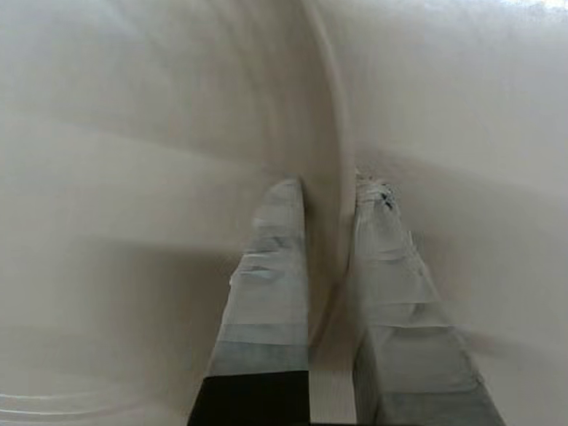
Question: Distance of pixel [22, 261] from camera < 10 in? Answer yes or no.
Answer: yes

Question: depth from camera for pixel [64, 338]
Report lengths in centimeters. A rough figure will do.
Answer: 17 cm

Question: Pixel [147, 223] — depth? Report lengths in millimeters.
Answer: 158 mm

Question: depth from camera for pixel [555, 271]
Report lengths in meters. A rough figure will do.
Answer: 0.14 m

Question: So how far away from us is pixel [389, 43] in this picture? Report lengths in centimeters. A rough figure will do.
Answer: 12 cm

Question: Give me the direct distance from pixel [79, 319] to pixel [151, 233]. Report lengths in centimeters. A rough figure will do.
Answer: 4 cm

